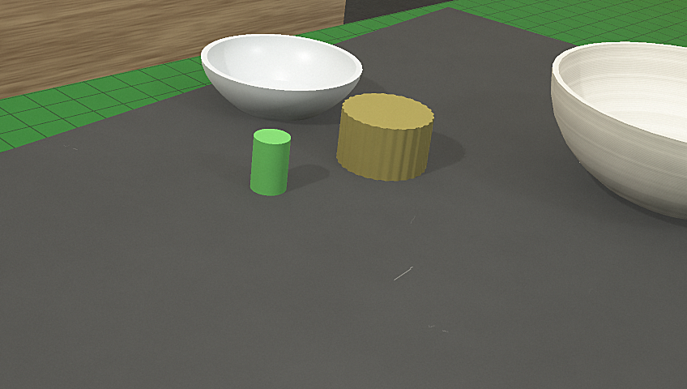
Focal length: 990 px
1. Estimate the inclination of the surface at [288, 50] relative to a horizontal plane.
roughly 62 degrees
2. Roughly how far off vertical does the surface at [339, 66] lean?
roughly 28 degrees
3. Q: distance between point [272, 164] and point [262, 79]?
roughly 14.1 cm
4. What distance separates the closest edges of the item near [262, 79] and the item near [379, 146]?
roughly 1.8 cm
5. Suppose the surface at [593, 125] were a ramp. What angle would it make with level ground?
roughly 83 degrees
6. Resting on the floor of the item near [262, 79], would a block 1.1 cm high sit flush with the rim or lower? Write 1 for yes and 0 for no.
1
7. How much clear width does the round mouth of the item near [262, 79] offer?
roughly 8.3 cm
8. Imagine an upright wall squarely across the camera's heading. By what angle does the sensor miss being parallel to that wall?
roughly 27 degrees
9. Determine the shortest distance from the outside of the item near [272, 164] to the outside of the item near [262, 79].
roughly 5.4 cm
